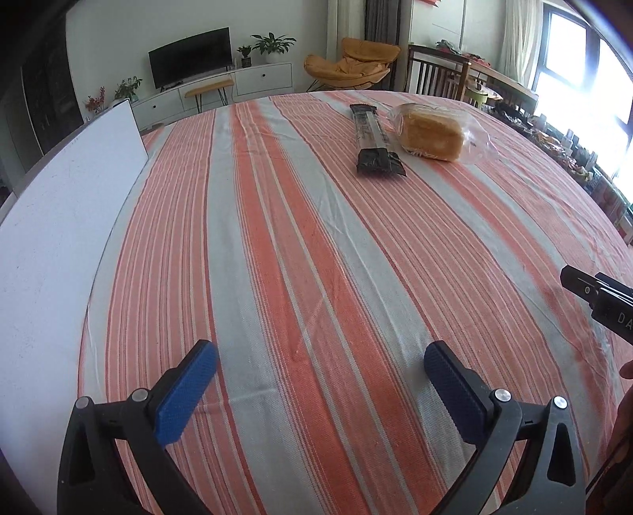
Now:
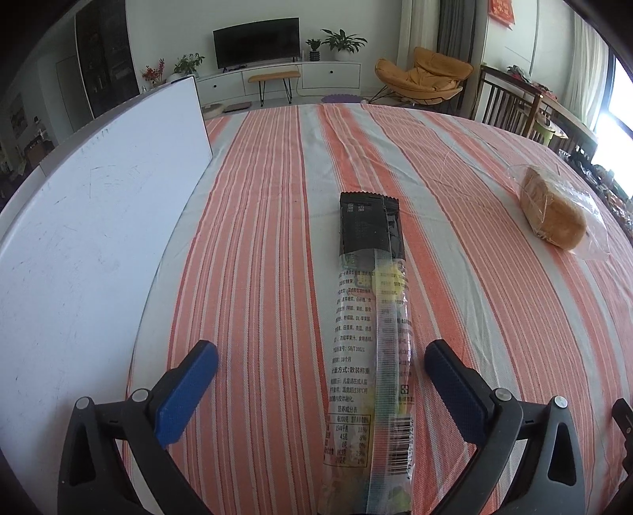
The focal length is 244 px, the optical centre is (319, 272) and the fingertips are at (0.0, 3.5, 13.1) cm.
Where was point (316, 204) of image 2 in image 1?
[215, 168]
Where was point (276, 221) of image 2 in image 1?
[187, 184]
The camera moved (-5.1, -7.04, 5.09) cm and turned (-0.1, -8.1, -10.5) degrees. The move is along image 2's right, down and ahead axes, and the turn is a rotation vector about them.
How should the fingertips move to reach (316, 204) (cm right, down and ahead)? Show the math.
Same point in image 1: (215, 168)
Lens distortion: too large to triangulate
Estimated depth ≈ 17.4 cm
Right of the camera ≈ -0.2 cm
Down from the camera ≈ -5.0 cm
Offset = (right, down, depth) - fingertips = (-0.2, -5.0, 17.4) - (0.0, 3.5, 13.1) = (-0.2, -8.5, 4.3) cm
Is that point where the fingertips would close? no
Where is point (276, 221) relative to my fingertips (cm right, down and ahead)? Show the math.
Same point in image 1: (187, 184)
Lens distortion: too large to triangulate
Estimated depth ≈ 16.5 cm
Right of the camera = (x - centre x) × depth / focal length = (276 - 319) × 16.5 / 244 = -2.9 cm
Down from the camera = (y - centre y) × depth / focal length = (221 - 272) × 16.5 / 244 = -3.4 cm
Offset = (right, down, depth) - fingertips = (-2.9, -3.4, 16.5) - (0.0, 3.5, 13.1) = (-2.9, -6.9, 3.4) cm
Is that point where the fingertips would close? no
